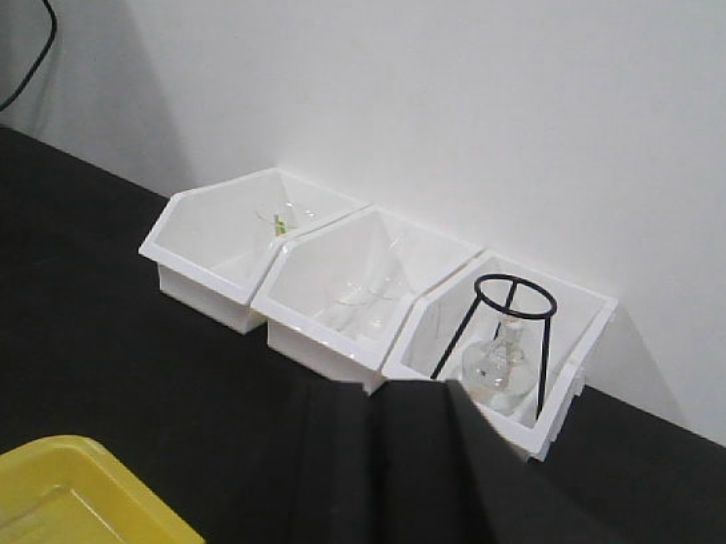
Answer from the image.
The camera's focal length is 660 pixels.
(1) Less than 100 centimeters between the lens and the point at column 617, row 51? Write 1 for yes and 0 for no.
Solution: 1
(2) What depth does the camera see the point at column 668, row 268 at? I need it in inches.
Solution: approximately 26.9 inches
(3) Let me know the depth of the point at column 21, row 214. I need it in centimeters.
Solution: approximately 89.6 centimeters
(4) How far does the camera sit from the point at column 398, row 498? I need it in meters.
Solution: approximately 0.088 meters
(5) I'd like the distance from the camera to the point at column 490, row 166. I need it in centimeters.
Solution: approximately 74.9 centimeters
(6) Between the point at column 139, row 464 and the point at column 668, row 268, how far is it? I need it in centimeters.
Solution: approximately 54.2 centimeters
